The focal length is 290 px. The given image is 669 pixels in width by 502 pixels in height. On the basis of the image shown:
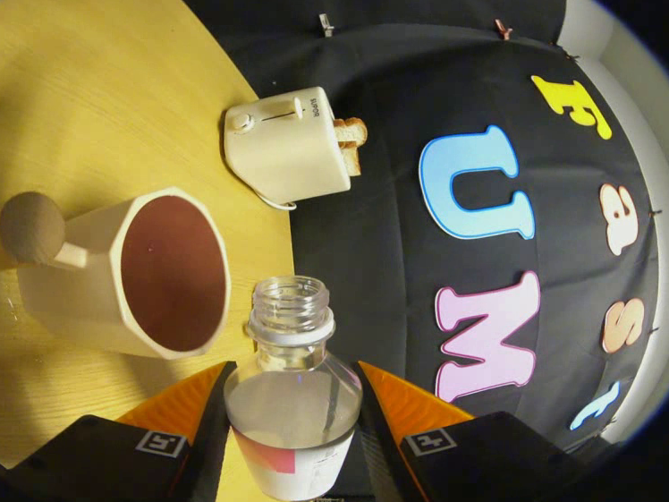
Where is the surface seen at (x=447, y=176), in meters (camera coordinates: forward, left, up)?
(0.660, -0.281, 0.203)

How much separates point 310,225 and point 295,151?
337 millimetres

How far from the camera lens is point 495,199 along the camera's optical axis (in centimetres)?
63.6

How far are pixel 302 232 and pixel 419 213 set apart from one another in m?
0.281

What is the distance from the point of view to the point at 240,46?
0.725 meters

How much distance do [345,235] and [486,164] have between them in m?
0.426

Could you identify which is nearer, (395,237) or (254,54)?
(395,237)

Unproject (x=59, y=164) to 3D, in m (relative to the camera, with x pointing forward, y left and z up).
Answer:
(0.116, 0.173, 0.064)

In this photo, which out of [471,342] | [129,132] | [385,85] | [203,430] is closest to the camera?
[203,430]

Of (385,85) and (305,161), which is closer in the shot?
(305,161)

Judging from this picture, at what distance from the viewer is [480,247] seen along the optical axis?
62.8 cm

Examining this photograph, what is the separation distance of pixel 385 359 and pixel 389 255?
0.275 metres

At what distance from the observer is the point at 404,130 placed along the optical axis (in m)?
0.697

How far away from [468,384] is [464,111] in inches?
32.14

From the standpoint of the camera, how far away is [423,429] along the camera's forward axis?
81mm

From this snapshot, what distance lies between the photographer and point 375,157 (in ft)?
2.283

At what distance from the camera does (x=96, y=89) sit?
13.8cm

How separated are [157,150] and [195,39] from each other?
11.89 inches

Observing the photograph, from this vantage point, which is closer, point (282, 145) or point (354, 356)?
point (282, 145)

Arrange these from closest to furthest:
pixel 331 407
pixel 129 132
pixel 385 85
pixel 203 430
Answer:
pixel 203 430 → pixel 331 407 → pixel 129 132 → pixel 385 85

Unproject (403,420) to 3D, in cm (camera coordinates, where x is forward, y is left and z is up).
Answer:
(8.9, -2.8, -7.1)

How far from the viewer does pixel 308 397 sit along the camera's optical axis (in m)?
0.098

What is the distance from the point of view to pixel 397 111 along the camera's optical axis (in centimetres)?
71.0
